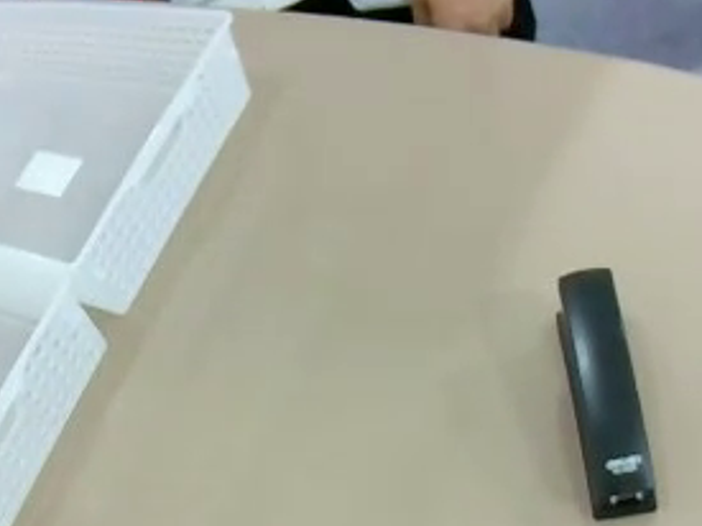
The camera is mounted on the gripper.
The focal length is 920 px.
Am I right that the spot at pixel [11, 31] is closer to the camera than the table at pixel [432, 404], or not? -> No
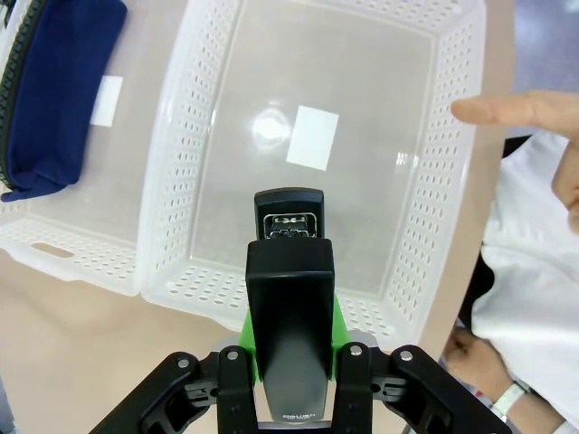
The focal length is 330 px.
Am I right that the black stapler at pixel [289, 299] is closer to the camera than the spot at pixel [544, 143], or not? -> Yes
